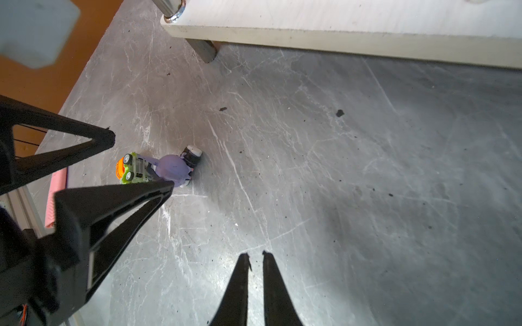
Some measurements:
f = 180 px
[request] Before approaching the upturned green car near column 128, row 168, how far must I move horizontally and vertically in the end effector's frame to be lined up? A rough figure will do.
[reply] 6 in left, 1 in down.
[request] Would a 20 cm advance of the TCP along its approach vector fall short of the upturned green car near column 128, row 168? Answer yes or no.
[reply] No.
